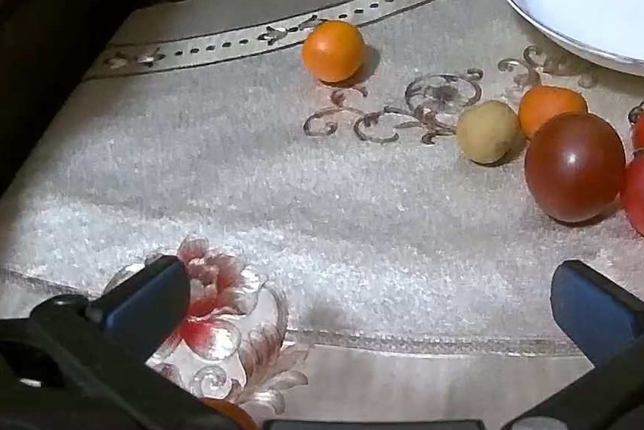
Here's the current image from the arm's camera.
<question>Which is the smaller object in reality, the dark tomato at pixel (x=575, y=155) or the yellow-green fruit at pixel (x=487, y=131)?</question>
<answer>the yellow-green fruit</answer>
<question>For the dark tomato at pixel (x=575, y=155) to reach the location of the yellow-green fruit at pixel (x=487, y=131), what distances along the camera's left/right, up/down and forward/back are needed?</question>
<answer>left by 27 mm / up by 9 mm / forward by 35 mm</answer>
